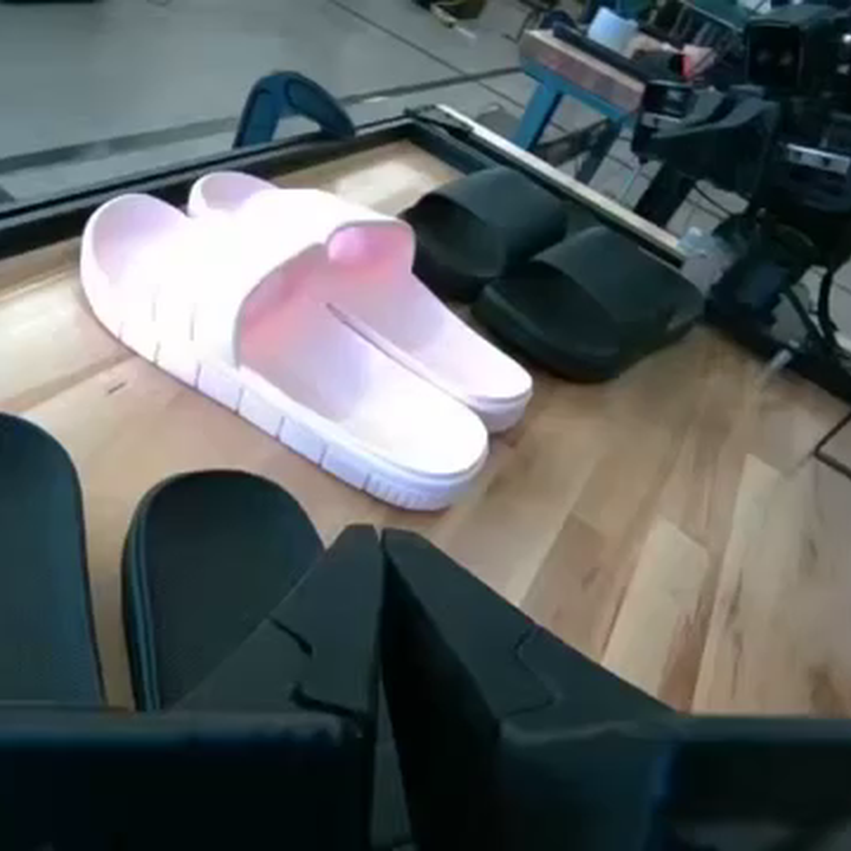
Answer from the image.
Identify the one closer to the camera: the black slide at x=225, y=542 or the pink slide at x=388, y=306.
The black slide.

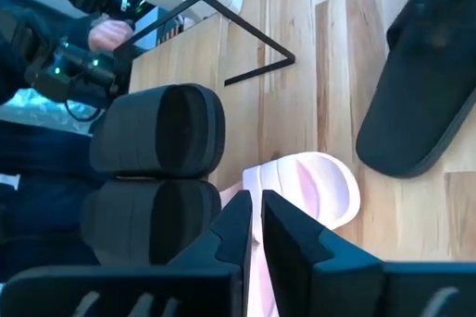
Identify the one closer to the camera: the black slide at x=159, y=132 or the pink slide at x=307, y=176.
The black slide.

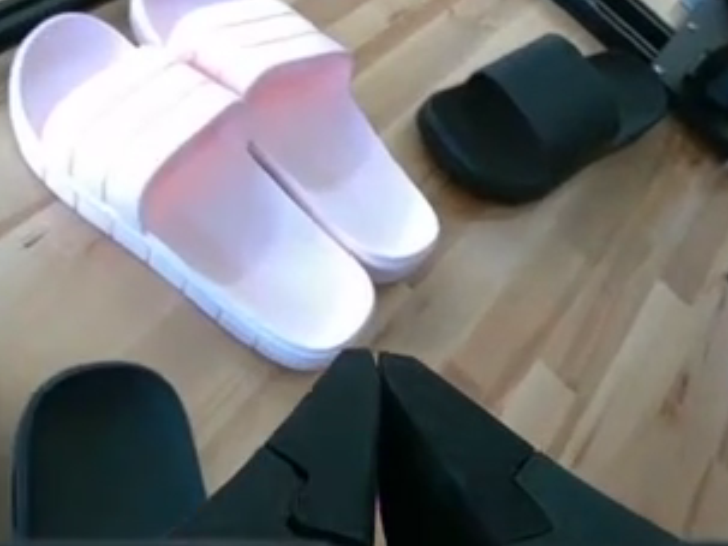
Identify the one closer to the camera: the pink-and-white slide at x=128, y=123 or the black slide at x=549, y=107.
The pink-and-white slide.

